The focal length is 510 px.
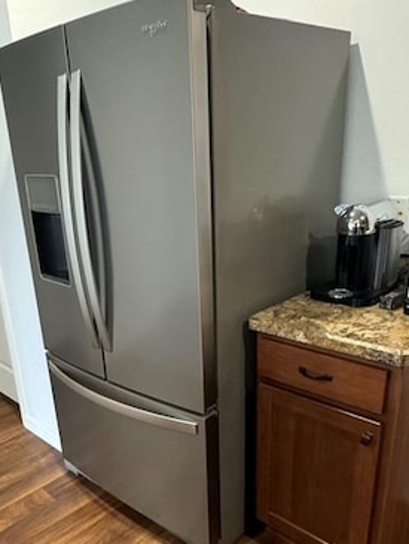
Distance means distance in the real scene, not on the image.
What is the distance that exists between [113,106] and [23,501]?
1.63m

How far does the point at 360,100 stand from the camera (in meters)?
1.91

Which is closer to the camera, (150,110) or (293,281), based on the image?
(150,110)

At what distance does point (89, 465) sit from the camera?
197cm

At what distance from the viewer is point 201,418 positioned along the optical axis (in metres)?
1.51

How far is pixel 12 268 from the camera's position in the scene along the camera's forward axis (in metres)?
2.31

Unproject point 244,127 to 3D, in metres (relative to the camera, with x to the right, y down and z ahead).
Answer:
(0.10, -0.37, 1.47)

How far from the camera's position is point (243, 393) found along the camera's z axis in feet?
5.41

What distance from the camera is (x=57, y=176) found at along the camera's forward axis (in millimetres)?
1686

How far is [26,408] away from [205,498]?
1400mm

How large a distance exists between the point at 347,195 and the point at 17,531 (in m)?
1.81

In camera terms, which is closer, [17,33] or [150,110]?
[150,110]

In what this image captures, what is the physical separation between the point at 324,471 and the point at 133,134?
112 cm

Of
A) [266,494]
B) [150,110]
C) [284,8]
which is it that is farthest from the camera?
[284,8]

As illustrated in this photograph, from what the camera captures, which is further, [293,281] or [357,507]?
[293,281]

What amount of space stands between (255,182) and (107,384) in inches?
33.6

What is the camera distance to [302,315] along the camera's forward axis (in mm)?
1563

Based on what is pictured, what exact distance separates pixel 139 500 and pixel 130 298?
0.80 m

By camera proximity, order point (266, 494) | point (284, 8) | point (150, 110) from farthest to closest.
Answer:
point (284, 8), point (266, 494), point (150, 110)

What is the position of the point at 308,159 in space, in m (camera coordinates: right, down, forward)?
(0.32, -0.34, 1.75)

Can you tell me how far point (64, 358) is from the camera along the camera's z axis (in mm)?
1953

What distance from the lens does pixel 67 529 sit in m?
1.83

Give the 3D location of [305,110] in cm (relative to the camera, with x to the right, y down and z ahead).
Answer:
(30, -47, 170)
